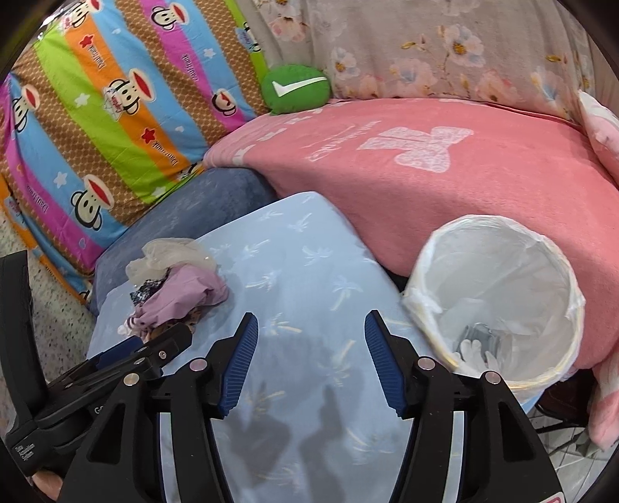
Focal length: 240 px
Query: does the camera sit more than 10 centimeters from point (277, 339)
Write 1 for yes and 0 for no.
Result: 1
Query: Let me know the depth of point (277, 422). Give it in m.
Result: Approximately 0.197 meters.
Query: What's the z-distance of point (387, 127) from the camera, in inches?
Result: Approximately 21.5 inches.
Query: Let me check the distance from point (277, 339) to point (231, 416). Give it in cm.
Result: Approximately 10.8 centimeters.
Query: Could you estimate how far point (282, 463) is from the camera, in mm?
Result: Approximately 164 millimeters.
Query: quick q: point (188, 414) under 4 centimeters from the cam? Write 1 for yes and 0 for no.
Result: 0
